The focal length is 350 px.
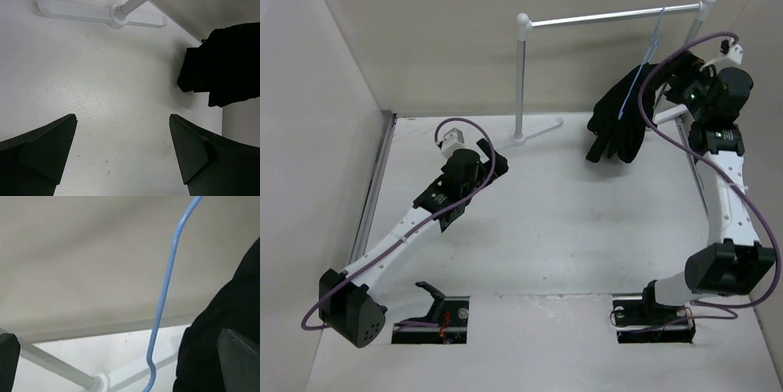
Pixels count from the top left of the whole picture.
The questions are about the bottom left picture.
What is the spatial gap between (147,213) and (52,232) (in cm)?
16.8

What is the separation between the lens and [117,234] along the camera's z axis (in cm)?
53.3

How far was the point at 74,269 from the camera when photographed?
0.636 m

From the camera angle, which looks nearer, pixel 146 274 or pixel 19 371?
pixel 146 274

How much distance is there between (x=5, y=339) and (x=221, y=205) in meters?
0.376

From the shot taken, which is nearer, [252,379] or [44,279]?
[252,379]

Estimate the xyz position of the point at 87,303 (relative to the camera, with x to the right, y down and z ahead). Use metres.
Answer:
(-0.087, 0.020, 0.723)

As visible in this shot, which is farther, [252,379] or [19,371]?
[19,371]

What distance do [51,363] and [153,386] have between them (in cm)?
18.6

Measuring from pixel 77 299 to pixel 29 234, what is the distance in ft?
0.615

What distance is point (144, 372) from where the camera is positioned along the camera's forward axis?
2.092 ft

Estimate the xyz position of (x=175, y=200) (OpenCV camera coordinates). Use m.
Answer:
(0.059, -0.122, 0.456)

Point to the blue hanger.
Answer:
(172, 260)

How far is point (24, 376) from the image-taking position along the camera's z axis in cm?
82.4

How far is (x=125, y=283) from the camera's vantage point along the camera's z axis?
0.637m

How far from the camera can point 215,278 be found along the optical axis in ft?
1.874

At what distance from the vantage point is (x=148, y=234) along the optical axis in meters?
0.518

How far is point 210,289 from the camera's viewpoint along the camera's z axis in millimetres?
598
